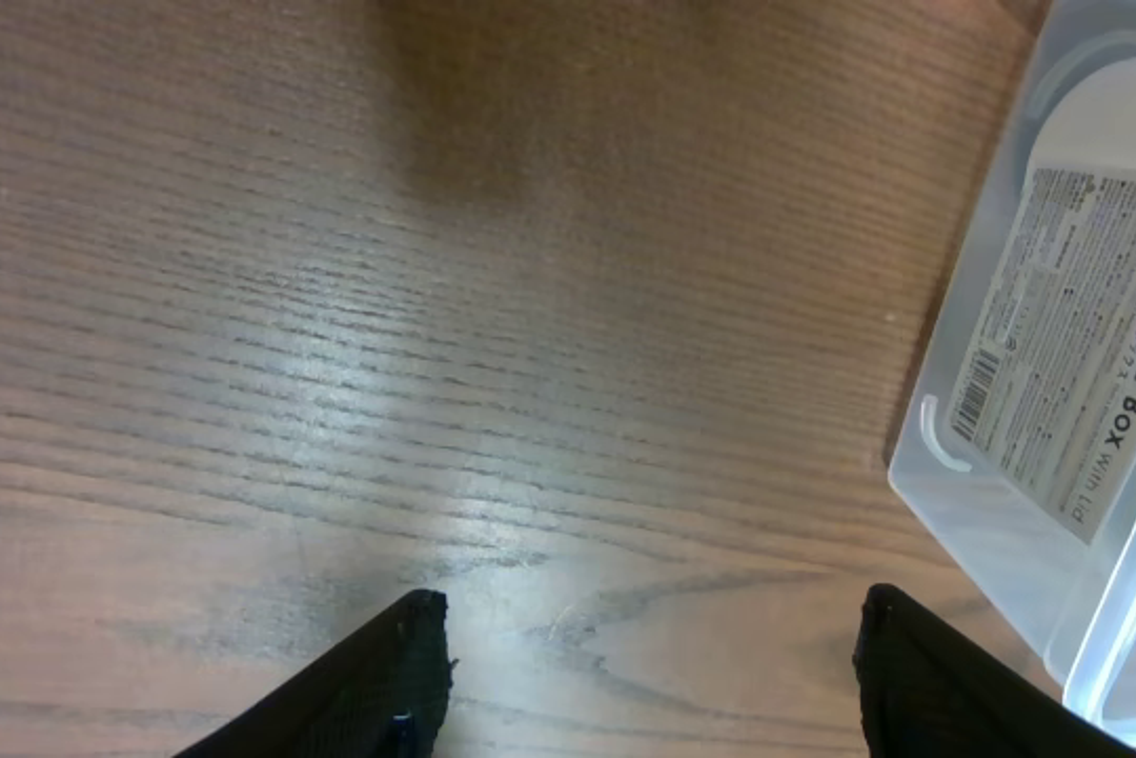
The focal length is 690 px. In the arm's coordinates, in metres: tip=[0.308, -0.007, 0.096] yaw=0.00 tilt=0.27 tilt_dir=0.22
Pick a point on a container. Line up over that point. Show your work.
Container: pixel (1099, 464)
Going straight down, the gripper lands at: (541, 358)
Gap right in the picture ≈ 0.108 m
Gap up in the picture ≈ -0.003 m
Picture right, in the arm's axes = (cos(yaw), sin(yaw)) = (cos(0.00), sin(0.00)) = (1.000, 0.000)
Picture up, in the arm's axes = (-sin(yaw), cos(yaw)) = (0.000, 1.000)
Move = gap right × picture right + gap up × picture up = 0.108 × (1.000, 0.000) + (-0.003) × (0.000, 1.000) = (0.108, -0.003) m
Goal = tip + move = (0.308, -0.007) + (0.108, -0.003) = (0.416, -0.010) m
Distance to move = √(0.108² + (-0.003)²) = 0.108 m
Lined up before the move (within 0.02 m)? 0.108 ≥ 0.02, so no
